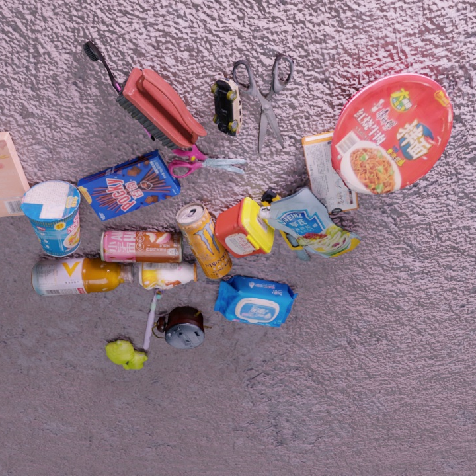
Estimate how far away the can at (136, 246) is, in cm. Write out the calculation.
Opposite edges: (100, 246), (182, 247)
Real span ≈ 15.1 cm
Apparent span = sqrt((182 - 100)^2 + (247 - 246)^2) = 82 px
Focal length ≈ 610 px
Depth = focal length * real span / apparent span = 610 * 15.1 / 82 = 112.3 cm
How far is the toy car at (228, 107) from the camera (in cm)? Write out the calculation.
Opposite edges: (225, 79), (228, 135)
Real span ≈ 8.5 cm
Apparent span = sqrt((228 - 225)^2 + (135 - 79)^2) = 56 px
Depth = focal length * real span / apparent span = 610 * 8.5 / 56 = 92.6 cm
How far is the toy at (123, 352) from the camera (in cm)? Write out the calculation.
Opposite edges: (107, 343), (143, 366)
Real span ≈ 9.4 cm
Apparent span = sqrt((143 - 107)^2 + (366 - 343)^2) = 43 px
Depth = focal length * real span / apparent span = 610 * 9.4 / 43 = 133.3 cm
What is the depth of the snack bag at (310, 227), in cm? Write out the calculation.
Opposite edges: (272, 198), (334, 256)
Real span ≈ 14.8 cm
Apparent span = sqrt((334 - 272)^2 + (256 - 198)^2) = 85 px
Depth = focal length * real span / apparent span = 610 * 14.8 / 85 = 106.2 cm
